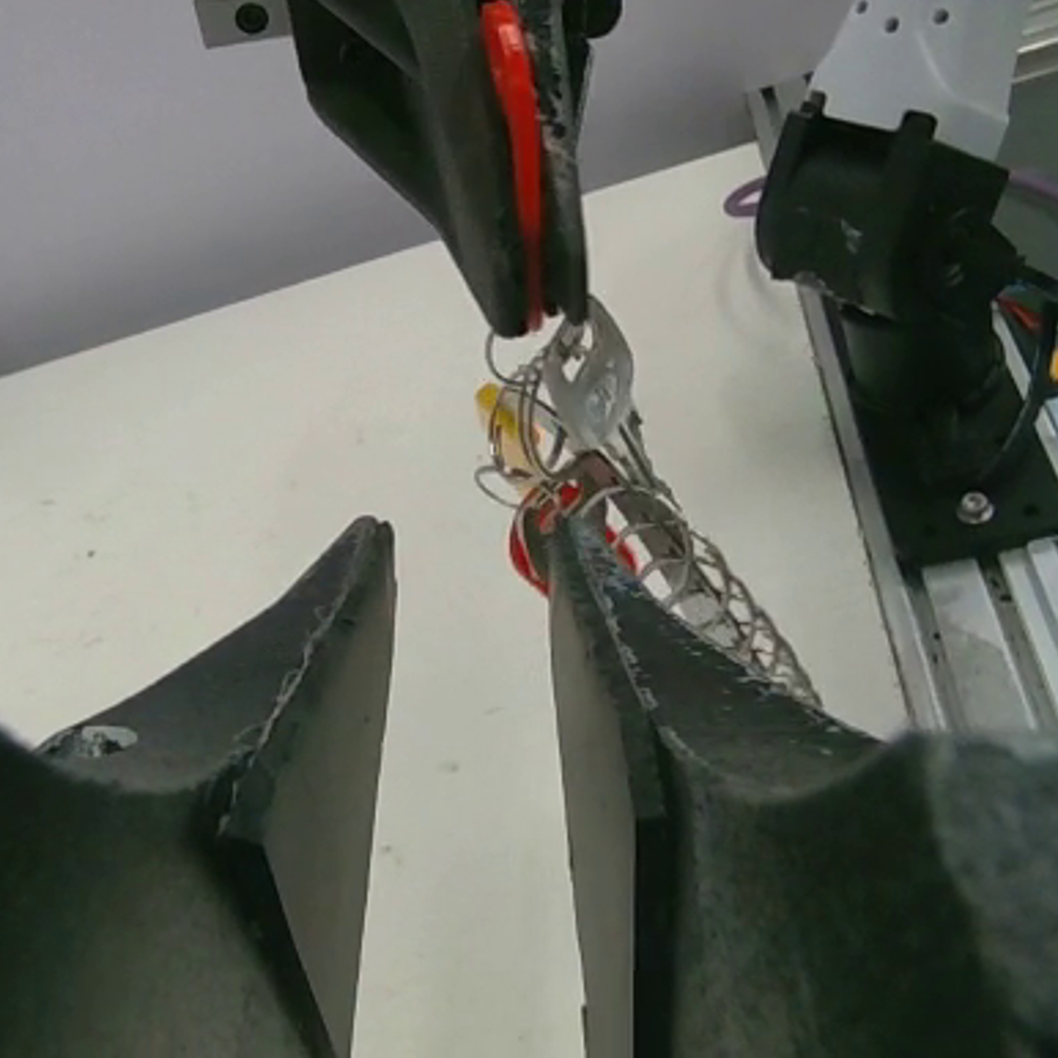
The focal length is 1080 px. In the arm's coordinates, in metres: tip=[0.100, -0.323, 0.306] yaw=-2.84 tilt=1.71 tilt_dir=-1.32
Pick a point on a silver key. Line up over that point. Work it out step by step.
Silver key: at (587, 371)
Where the gripper would land: below the picture
Error right in the picture ≈ 0.018 m
Error up in the picture ≈ 0.028 m
Picture right, in the arm's axes = (cos(yaw), sin(yaw)) = (cos(-2.84), sin(-2.84)) = (-0.955, -0.297)
Picture up, in the arm's axes = (-sin(yaw), cos(yaw)) = (0.297, -0.955)
Move = error right · picture right + error up · picture up = 0.018 · (-0.955, -0.297) + 0.028 · (0.297, -0.955) = (-0.009, -0.032) m
Target = tip + move = (0.100, -0.323) + (-0.009, -0.032) = (0.091, -0.355) m
Distance to move = √((-0.009)² + (-0.032)²) = 0.033 m
Lined up already (within 0.02 m)? 0.033 ≥ 0.02, so no
